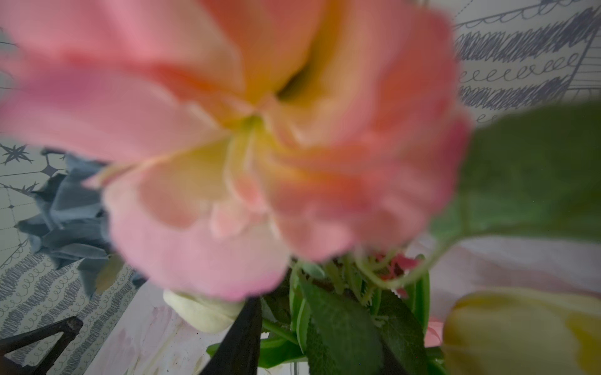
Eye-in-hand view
**Identify the one closer to the camera: the surface at (512, 68) or the surface at (163, 317). Answer in JSON.**
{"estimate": "surface at (512, 68)"}

**How far is the surface at (512, 68) from the surface at (93, 359), in inches? Answer in JSON.**
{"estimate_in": 40.7}

**Depth-wise, which is further back, the surface at (64, 362) or the surface at (359, 354)? Answer in JSON.**
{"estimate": "surface at (64, 362)"}

**How far off is the surface at (117, 292) from whoever took this picture, in inches? Answer in JSON.**
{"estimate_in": 24.1}

